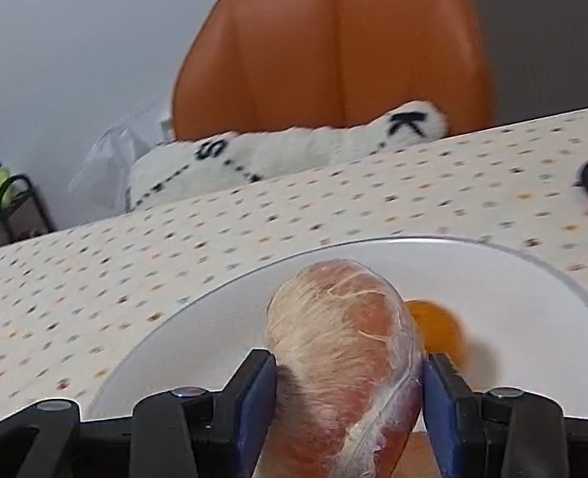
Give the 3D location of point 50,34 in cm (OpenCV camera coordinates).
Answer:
(-74.5, -60.3, 170.5)

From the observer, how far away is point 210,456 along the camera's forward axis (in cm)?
9.7

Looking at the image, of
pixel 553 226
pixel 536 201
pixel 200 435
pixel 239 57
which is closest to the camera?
pixel 200 435

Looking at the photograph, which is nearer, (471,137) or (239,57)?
(471,137)

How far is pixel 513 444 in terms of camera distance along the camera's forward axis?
81 mm

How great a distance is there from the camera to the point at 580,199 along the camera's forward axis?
350mm

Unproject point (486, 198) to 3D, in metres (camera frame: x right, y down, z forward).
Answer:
(0.121, -0.025, 0.380)

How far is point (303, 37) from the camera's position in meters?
0.817

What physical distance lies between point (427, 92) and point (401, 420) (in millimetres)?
614

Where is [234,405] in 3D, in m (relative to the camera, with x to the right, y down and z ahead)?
(-0.011, 0.030, 0.109)

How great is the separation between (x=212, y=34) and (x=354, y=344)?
80.1 centimetres

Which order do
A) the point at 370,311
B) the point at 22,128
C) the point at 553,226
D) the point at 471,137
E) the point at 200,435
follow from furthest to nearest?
the point at 22,128, the point at 471,137, the point at 553,226, the point at 370,311, the point at 200,435

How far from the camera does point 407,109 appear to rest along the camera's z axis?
2.230 ft

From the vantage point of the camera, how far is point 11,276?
0.517m

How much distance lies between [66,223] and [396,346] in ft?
6.630

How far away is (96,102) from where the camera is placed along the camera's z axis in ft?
5.886

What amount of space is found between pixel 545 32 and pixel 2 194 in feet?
5.463

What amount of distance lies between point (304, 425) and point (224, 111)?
774 mm

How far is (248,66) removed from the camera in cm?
85.5

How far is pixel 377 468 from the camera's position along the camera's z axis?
12.6cm

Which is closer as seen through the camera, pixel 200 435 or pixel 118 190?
pixel 200 435

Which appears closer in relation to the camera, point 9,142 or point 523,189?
point 523,189

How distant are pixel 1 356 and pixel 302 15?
0.608 meters
